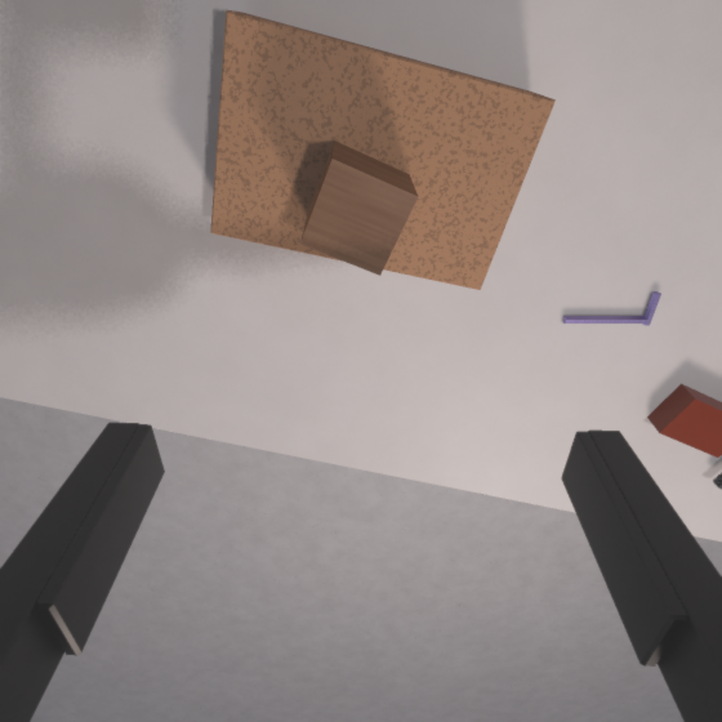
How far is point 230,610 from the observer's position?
189.5 cm

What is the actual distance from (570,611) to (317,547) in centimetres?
104.1

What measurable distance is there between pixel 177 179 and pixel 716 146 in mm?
270

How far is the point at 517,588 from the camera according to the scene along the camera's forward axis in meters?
1.847

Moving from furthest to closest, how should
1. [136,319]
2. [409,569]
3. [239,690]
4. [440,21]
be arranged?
[239,690]
[409,569]
[136,319]
[440,21]

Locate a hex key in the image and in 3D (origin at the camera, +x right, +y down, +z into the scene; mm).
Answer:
[619,319], at (154, -25, 299)

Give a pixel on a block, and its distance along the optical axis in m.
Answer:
(359, 209), 0.194 m

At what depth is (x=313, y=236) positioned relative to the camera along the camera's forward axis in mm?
199

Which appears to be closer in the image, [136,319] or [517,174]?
[517,174]

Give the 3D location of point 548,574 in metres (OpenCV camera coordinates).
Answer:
(0.673, 0.765, 1.802)

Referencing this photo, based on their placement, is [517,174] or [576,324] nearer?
[517,174]

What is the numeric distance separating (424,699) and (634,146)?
266.8cm

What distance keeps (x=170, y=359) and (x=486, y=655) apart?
2277 millimetres

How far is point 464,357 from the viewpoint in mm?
317

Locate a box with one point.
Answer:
(379, 119)

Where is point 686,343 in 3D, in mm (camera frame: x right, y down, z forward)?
(203, -11, 314)

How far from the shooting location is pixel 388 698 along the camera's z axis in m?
2.310

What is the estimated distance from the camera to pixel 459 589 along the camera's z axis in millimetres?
1846

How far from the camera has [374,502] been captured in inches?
62.07

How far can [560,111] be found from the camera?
9.46 inches
